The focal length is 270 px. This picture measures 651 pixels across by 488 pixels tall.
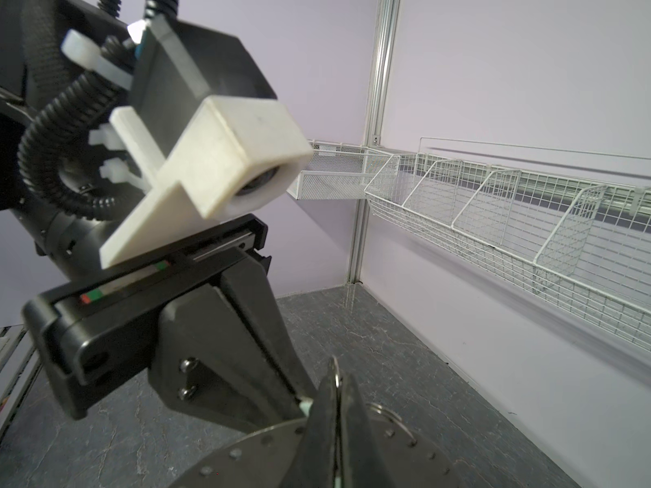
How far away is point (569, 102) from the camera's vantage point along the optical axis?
0.382m

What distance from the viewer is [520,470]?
1.321 ft

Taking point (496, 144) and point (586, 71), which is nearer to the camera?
point (586, 71)

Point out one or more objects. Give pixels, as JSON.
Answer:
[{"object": "key ring", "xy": [336, 374]}]

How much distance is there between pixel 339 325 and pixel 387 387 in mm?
188

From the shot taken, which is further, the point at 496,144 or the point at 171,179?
the point at 496,144

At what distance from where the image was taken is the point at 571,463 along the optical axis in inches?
16.06

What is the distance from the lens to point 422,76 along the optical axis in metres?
0.620

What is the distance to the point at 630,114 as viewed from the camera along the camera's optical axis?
0.329m

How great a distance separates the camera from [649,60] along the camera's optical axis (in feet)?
1.026

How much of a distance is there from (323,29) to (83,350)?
76.4 cm

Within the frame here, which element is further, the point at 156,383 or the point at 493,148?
the point at 493,148

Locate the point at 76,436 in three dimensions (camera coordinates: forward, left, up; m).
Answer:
(0.401, 0.348, -0.251)

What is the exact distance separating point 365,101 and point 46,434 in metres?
0.873

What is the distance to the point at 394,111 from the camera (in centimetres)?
70.9

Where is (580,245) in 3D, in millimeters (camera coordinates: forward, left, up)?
(387, -373, -2)

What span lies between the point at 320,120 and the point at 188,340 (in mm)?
701

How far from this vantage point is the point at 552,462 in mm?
416
